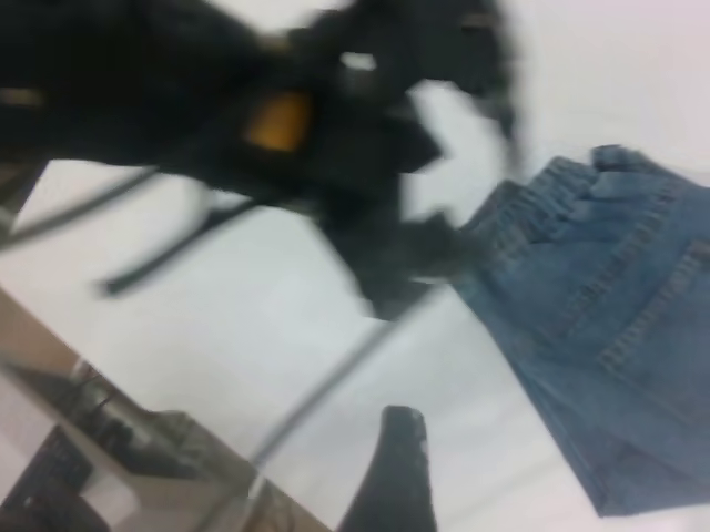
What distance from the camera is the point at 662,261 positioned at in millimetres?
514

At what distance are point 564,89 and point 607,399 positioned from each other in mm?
288

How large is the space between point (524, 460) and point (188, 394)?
35.9cm

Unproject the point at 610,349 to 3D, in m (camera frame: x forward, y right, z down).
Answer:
(0.513, 0.198, 0.059)

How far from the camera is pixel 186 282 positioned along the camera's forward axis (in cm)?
77.1

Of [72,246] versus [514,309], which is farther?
[72,246]

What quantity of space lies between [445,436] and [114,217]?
0.523 m

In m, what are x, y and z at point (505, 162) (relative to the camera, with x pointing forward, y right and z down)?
(0.628, 0.145, -0.102)

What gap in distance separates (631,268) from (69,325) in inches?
25.64

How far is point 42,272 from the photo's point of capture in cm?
89.9

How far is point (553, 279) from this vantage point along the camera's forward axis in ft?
1.793

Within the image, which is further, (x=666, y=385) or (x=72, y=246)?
(x=72, y=246)

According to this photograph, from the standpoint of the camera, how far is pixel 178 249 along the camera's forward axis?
0.788 m

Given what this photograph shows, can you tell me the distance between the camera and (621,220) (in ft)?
1.745

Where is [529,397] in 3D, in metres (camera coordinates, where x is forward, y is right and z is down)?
(0.550, 0.147, 0.102)

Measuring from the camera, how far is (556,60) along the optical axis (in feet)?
2.084

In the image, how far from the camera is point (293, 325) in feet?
2.242

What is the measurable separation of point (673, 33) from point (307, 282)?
1.322 feet

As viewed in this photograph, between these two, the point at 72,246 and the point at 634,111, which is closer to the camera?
the point at 634,111

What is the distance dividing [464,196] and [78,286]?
509mm

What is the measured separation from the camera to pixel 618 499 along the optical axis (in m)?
0.492
